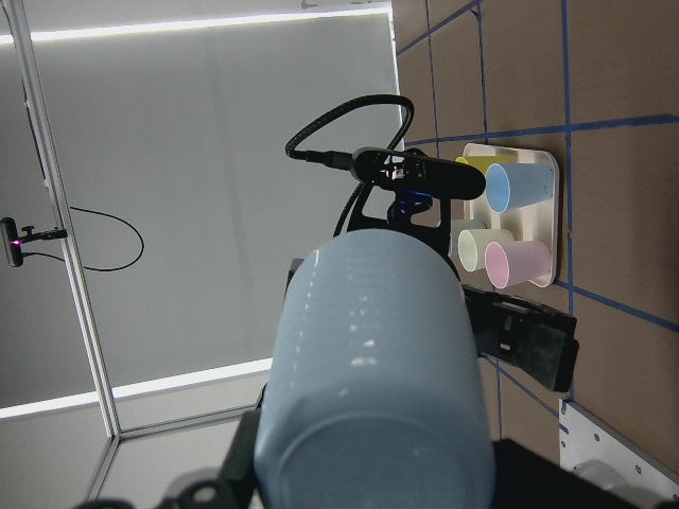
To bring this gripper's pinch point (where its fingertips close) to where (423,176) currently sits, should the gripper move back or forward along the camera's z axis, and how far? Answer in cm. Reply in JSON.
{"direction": "forward", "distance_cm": 16.2}

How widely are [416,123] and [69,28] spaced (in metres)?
1.595

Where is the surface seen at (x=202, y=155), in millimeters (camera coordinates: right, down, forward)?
(-621, -442, 2196)

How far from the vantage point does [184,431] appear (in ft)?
4.808

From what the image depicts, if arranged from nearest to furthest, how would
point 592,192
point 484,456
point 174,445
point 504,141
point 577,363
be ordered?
1. point 484,456
2. point 592,192
3. point 577,363
4. point 504,141
5. point 174,445

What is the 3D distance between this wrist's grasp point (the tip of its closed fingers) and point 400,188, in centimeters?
19.6

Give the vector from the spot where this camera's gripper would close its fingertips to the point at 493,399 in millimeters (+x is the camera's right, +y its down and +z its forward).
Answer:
(320, 258, 916)

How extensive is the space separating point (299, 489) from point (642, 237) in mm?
622

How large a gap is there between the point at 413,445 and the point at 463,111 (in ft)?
3.262

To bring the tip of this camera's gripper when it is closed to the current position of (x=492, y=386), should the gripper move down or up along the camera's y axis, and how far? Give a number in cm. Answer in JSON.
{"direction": "down", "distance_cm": 22.9}

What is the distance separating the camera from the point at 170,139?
215.8 centimetres

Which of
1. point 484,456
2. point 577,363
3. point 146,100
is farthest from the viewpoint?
point 146,100

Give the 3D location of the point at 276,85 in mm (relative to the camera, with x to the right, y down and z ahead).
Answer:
(-289, -749, 2182)

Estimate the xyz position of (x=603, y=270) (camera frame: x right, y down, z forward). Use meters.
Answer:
(0.360, 0.023, 0.680)

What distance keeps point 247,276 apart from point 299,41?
3.568 ft

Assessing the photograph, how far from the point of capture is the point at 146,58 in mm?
2067

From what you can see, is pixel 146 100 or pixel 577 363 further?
pixel 146 100

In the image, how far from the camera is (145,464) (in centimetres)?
138.6

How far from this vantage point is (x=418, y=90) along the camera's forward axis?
1.236m

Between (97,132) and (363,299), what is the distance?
7.538 feet

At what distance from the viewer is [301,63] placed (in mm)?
2179

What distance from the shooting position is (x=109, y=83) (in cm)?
206.7

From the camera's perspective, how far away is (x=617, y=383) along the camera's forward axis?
2.241ft

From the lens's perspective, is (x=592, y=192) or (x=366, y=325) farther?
(x=592, y=192)

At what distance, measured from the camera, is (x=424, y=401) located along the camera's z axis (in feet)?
0.347

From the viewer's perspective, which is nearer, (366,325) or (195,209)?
(366,325)

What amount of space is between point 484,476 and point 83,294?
54.09 inches
